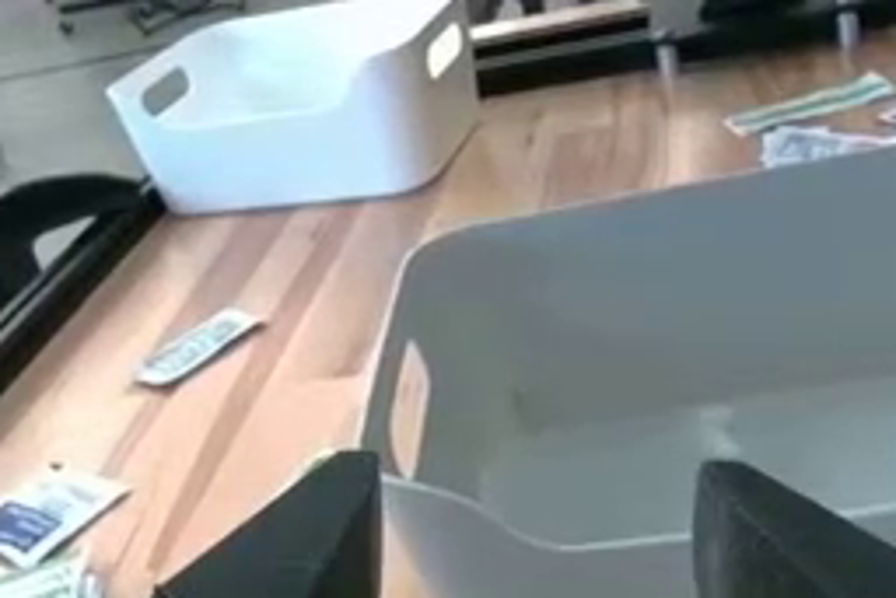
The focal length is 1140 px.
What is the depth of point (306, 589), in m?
0.08
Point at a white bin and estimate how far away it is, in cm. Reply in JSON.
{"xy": [281, 75], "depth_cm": 76.7}
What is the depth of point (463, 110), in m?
0.69
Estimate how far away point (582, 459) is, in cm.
38.3
